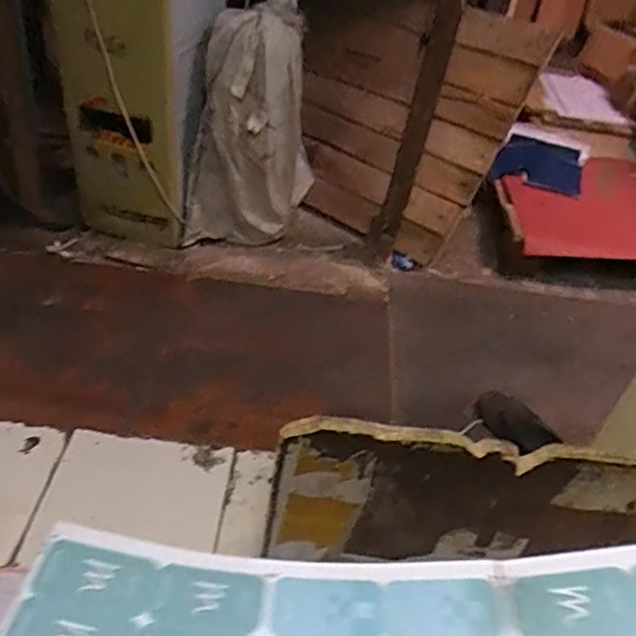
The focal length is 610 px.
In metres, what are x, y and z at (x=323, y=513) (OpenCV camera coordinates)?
(0.006, 0.233, 0.730)

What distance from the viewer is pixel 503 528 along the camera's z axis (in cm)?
73.0

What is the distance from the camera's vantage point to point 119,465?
1.10 m

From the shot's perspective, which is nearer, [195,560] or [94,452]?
[195,560]

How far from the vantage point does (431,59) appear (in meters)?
1.34

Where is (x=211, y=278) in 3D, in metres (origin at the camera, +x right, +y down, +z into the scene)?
(-0.271, -0.101, 1.557)

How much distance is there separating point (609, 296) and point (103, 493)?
1.42 m

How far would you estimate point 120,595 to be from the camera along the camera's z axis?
511 mm

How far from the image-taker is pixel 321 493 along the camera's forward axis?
71.2cm

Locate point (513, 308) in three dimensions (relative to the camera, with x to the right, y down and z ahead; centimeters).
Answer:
(51.5, -2.4, 161.4)

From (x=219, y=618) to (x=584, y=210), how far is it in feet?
6.03

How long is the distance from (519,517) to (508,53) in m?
1.23

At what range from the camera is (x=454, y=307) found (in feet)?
4.62

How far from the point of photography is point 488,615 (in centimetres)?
50.3

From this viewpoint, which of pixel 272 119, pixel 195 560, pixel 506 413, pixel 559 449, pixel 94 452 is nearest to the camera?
pixel 195 560

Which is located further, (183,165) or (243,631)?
(183,165)

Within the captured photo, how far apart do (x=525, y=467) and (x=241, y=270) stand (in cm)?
103.0

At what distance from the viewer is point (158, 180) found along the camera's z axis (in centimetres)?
165.3

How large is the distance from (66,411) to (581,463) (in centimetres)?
110.8

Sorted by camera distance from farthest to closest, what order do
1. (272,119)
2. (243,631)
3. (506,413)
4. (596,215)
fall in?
1. (596,215)
2. (272,119)
3. (506,413)
4. (243,631)

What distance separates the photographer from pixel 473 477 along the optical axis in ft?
2.23

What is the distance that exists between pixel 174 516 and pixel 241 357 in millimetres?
550

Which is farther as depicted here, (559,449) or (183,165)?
(183,165)
